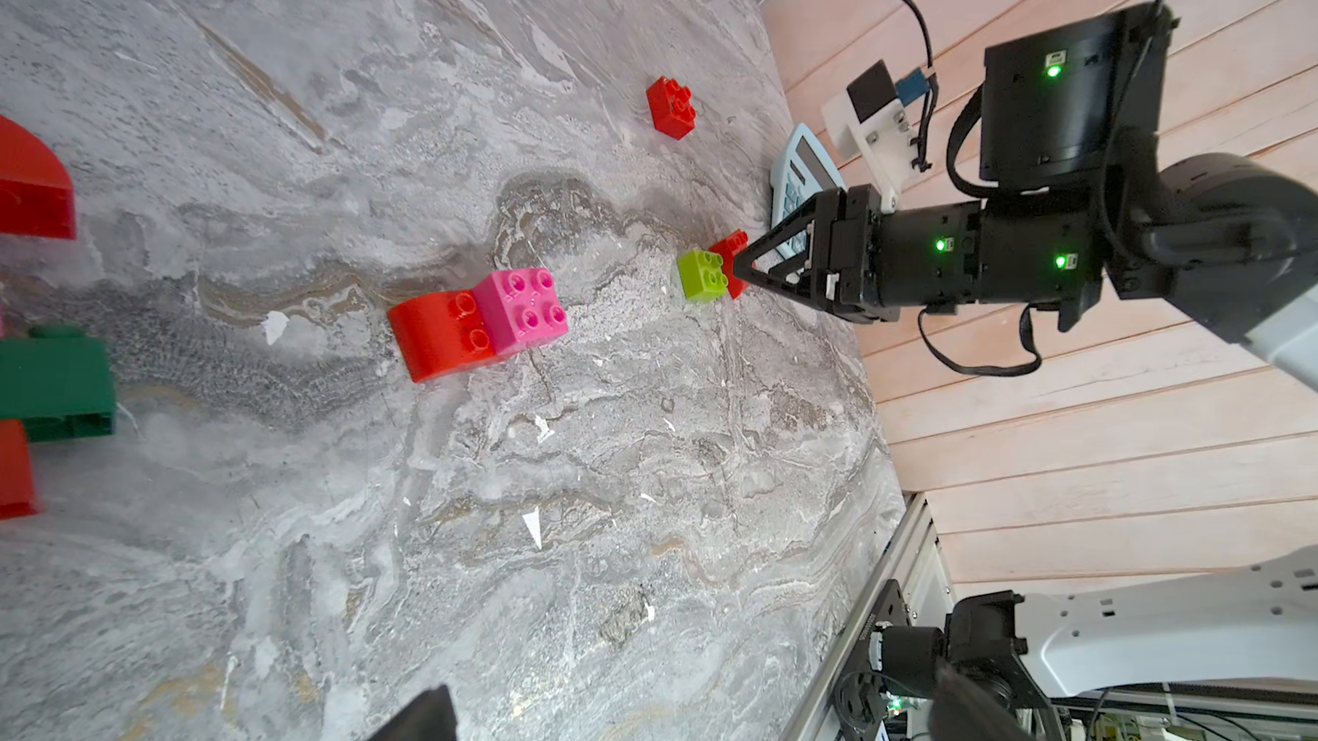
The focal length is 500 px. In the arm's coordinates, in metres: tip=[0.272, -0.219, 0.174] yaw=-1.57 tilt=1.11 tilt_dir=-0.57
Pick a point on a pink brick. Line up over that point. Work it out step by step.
Pink brick: pixel (517, 298)
Spot straight below the gripper: (395, 670)
Gap right in the picture ≈ 0.006 m
Gap up in the picture ≈ 0.145 m
Picture right, in the arm's axes = (cos(yaw), sin(yaw)) = (cos(-1.57), sin(-1.57)) = (0.001, -1.000)
Picture up, in the arm's axes = (-sin(yaw), cos(yaw)) = (1.000, 0.001)
Move = gap right × picture right + gap up × picture up = 0.006 × (0.001, -1.000) + 0.145 × (1.000, 0.001) = (0.145, -0.006) m
New position = tip + move = (0.272, -0.219) + (0.145, -0.006) = (0.417, -0.225) m
Length of the move = √(0.145² + (-0.006)²) = 0.145 m
Lined up already (within 0.02 m)? 0.145 ≥ 0.02, so no
